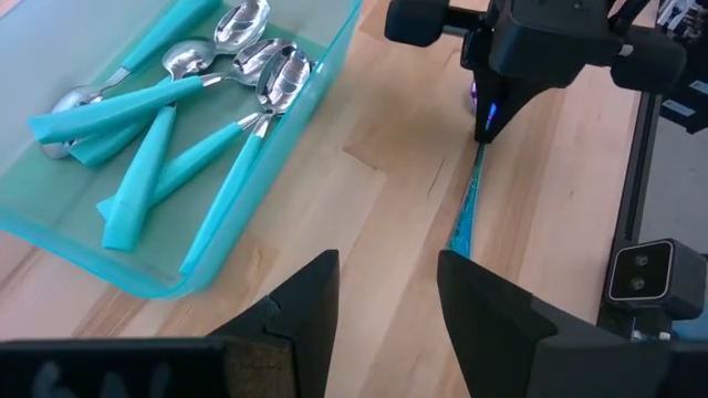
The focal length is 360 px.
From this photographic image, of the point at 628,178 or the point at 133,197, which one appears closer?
the point at 133,197

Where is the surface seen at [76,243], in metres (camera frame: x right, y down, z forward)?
(-0.187, 0.028, 0.236)

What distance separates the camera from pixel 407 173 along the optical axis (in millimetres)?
285

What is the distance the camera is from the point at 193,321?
229 millimetres

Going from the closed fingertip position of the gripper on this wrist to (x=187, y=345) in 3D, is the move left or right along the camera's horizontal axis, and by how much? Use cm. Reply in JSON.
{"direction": "left", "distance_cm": 2.7}

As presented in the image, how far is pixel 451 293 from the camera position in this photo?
93 millimetres

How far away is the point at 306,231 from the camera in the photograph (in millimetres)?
259

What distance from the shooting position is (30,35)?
0.942ft

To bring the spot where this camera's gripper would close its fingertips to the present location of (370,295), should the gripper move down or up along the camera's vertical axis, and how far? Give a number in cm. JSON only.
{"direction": "down", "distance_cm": 4.6}

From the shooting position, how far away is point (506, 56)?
0.631 feet

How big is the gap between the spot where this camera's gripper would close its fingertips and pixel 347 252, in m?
0.150

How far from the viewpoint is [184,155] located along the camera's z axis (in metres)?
0.255

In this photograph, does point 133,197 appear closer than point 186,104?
Yes

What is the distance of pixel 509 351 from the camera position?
0.215ft

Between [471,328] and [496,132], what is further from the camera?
[496,132]

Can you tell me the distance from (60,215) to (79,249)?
29 mm

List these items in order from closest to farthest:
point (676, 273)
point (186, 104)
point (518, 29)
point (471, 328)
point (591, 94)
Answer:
point (471, 328) → point (518, 29) → point (676, 273) → point (186, 104) → point (591, 94)

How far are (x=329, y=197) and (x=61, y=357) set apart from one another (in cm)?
23.6

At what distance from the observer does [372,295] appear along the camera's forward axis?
0.248 m

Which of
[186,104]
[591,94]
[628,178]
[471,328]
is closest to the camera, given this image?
[471,328]

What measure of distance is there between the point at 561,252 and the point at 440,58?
0.654ft

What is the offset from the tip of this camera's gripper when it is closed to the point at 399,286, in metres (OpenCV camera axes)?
(0.020, 0.041, 0.144)

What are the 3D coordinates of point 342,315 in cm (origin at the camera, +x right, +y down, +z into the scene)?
(-1.0, 7.6, 24.1)

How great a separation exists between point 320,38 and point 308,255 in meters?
0.199

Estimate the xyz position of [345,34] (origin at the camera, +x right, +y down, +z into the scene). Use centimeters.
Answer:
(-0.9, -12.5, 26.6)

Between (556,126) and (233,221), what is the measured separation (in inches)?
11.31

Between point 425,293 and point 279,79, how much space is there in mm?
196
